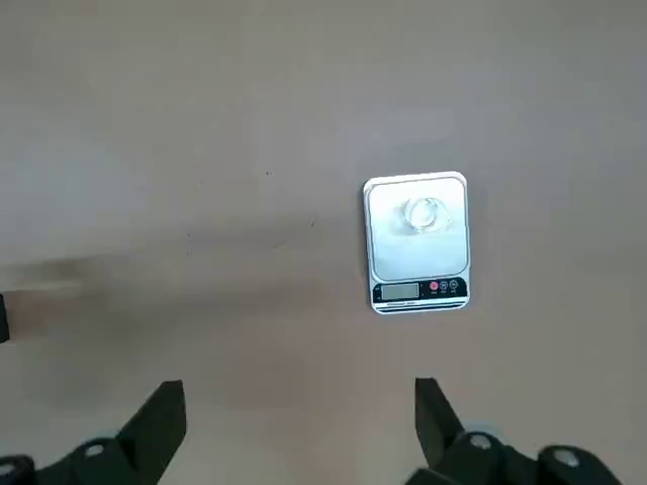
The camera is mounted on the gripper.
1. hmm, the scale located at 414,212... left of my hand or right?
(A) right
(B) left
(A) right
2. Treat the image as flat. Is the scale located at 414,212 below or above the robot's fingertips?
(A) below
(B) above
(B) above
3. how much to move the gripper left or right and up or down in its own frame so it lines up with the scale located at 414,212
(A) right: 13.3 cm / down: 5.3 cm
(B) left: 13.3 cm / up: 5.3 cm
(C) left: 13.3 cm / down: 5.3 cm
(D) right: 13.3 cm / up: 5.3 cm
(D) right: 13.3 cm / up: 5.3 cm
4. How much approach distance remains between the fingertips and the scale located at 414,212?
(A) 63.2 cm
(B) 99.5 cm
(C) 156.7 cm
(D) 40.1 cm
(D) 40.1 cm
